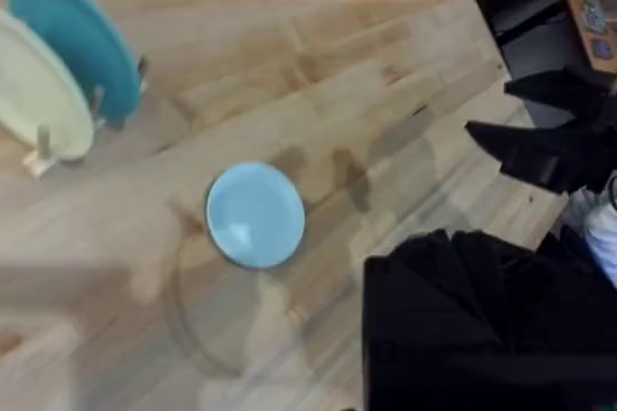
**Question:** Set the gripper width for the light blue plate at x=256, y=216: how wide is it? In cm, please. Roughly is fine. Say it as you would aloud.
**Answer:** eleven centimetres

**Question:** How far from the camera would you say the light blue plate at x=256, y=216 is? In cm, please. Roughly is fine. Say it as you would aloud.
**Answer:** forty-six centimetres

